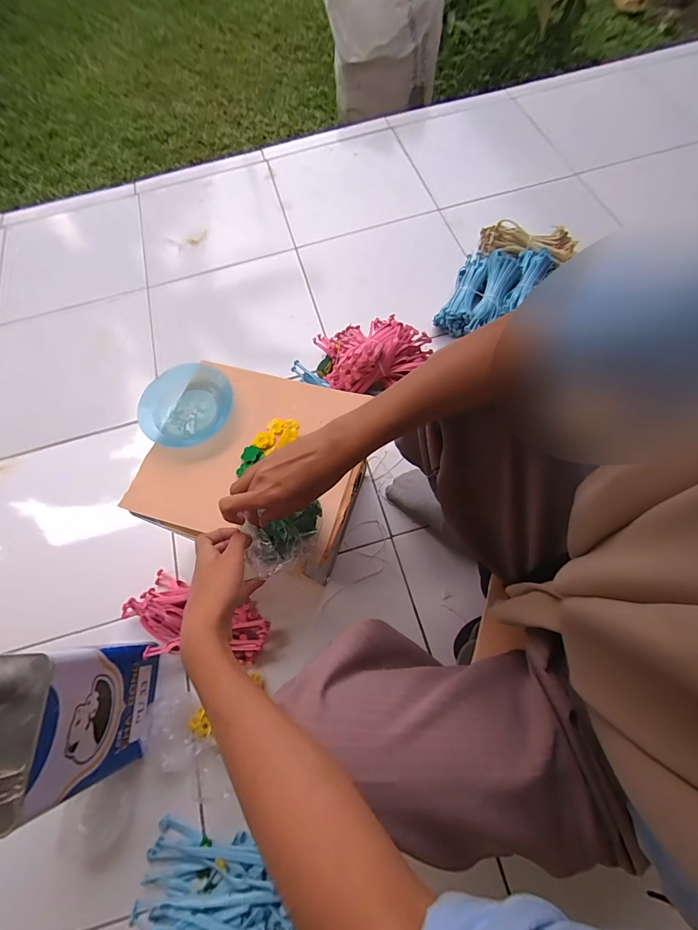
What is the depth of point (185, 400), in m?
0.526
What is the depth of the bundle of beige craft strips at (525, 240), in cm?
90.0
